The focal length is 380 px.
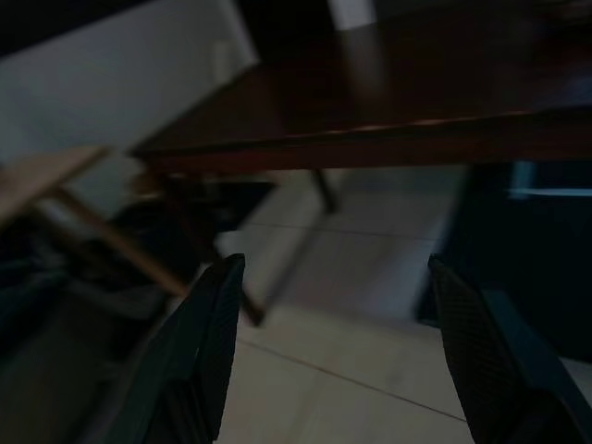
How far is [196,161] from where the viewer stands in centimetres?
78.3

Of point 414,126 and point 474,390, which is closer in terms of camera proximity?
point 474,390

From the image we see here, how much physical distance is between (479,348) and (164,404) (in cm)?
6.4

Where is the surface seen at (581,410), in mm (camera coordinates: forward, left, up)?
(61, -47, -32)

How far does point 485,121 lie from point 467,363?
0.388 metres

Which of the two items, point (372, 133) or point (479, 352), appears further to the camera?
point (372, 133)

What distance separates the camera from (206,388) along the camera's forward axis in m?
0.072

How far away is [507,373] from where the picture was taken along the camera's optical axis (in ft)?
0.225

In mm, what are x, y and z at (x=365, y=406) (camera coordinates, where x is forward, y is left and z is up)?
(843, -160, -434)

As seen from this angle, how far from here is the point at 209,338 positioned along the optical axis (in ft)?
0.245

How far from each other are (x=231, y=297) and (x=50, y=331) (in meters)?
1.097

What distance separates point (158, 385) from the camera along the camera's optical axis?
63 millimetres

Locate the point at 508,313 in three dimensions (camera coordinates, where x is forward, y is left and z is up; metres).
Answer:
(0.079, -0.045, -0.021)

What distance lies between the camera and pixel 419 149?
0.473 meters

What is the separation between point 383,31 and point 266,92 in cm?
31.5

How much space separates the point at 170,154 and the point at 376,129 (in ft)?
1.637

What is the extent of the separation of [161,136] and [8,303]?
2.034 feet

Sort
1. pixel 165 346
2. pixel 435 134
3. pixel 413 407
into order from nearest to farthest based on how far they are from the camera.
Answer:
pixel 165 346, pixel 435 134, pixel 413 407

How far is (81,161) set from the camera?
89.2 cm

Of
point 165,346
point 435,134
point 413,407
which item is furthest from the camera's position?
point 413,407

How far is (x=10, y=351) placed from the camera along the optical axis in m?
0.882

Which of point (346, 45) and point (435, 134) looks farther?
point (346, 45)

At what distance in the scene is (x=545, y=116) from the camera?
1.225ft
